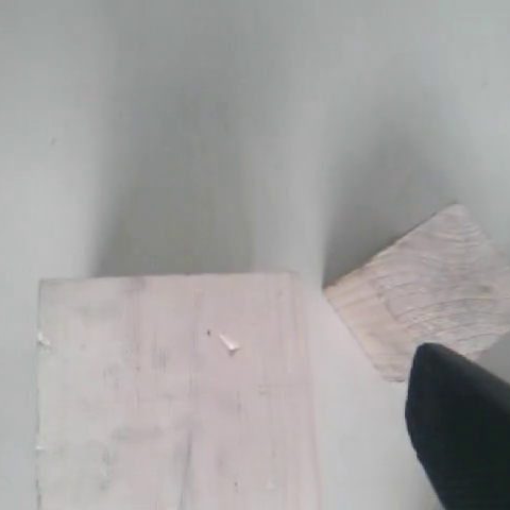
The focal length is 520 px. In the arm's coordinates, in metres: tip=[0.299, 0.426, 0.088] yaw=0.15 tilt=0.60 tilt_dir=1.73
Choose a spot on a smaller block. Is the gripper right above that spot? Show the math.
Smaller block: pixel (429, 287)
Where the gripper would land: (195, 372)
Offset right in the picture ≈ 0.086 m
Offset up in the picture ≈ 0.031 m
Picture right, in the arm's axes = (cos(yaw), sin(yaw)) = (cos(0.15), sin(0.15)) = (0.989, 0.149)
Picture up, in the arm's axes = (-sin(yaw), cos(yaw)) = (-0.149, 0.989)
Move = offset right × picture right + offset up × picture up = 0.086 × (0.989, 0.149) + 0.031 × (-0.149, 0.989) = (0.080, 0.043) m
New position = tip + move = (0.299, 0.426) + (0.080, 0.043) = (0.379, 0.469) m
Length of the move = √(0.080² + 0.043²) = 0.091 m
Lined up (within 0.02 m)? 0.091 ≥ 0.02, so no
